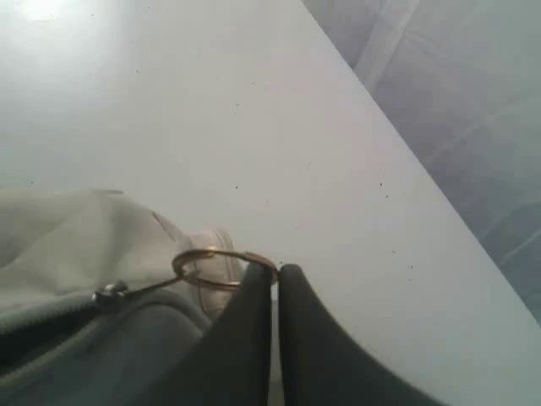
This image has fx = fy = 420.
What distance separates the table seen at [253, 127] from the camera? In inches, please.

~18.9 in

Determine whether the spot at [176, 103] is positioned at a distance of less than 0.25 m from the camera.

No

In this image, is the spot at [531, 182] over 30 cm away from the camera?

Yes

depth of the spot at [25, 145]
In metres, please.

~0.391 m

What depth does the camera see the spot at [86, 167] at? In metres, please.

~0.392 m

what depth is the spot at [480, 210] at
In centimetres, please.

~51.8 cm

